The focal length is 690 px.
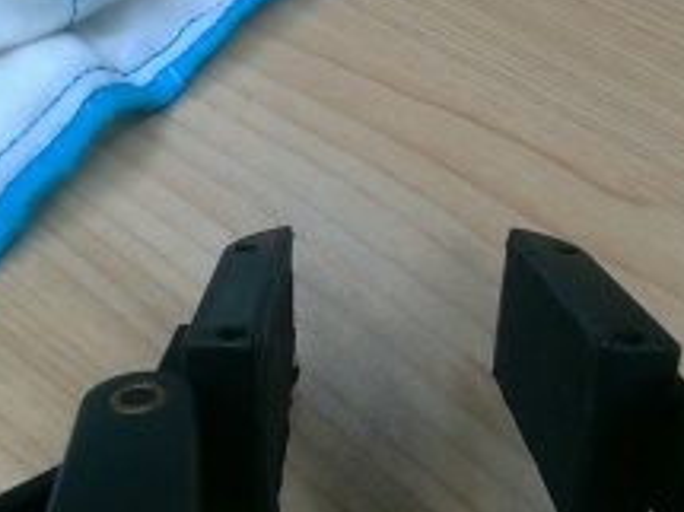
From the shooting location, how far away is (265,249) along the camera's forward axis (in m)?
0.09

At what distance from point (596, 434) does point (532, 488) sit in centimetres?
4.0

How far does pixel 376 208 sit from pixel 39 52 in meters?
0.07

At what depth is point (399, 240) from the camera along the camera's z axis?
12.9 centimetres

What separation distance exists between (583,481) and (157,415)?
0.04 m

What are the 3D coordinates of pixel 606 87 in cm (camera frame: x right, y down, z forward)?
(5.7, -3.7, 15.1)

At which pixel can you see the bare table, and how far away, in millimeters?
[676,81], 154 millimeters

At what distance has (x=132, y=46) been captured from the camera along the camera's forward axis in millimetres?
147

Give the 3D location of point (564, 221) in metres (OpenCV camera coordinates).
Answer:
(0.043, -0.007, 0.133)

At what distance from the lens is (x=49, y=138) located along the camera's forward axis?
0.13 m

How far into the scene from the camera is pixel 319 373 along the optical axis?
0.12 meters

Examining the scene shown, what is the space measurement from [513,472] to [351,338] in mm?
34

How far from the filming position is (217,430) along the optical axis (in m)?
0.07

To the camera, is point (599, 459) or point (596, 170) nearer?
point (599, 459)

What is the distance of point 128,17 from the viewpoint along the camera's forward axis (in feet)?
0.50

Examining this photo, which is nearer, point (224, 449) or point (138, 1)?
point (224, 449)

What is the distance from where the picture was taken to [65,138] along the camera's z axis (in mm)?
127

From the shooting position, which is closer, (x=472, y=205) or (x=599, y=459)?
(x=599, y=459)
